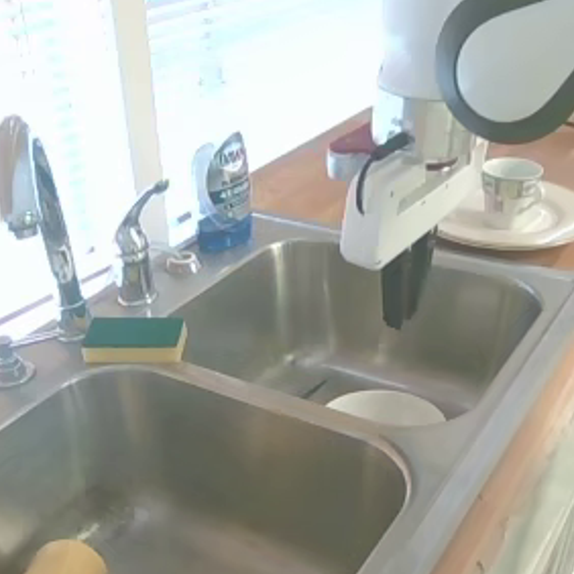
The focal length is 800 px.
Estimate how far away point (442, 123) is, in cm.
62.5
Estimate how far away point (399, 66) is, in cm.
61.7
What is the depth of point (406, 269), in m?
0.718
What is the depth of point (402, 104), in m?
0.626
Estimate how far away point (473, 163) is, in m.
0.741
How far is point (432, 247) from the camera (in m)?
0.751
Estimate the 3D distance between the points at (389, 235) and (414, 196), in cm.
4.6
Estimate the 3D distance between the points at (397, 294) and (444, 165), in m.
0.125
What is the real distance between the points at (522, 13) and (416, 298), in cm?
32.5
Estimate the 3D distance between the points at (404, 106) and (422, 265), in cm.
16.9
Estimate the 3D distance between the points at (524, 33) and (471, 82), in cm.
4.2
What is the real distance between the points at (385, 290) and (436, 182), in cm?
10.7
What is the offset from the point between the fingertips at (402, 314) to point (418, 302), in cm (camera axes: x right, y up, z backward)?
1.5, 1.2, 0.3
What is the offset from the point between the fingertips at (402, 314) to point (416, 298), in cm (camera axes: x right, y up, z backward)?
1.3, 1.5, 0.4
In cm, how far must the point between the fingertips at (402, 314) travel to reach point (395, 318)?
2.3
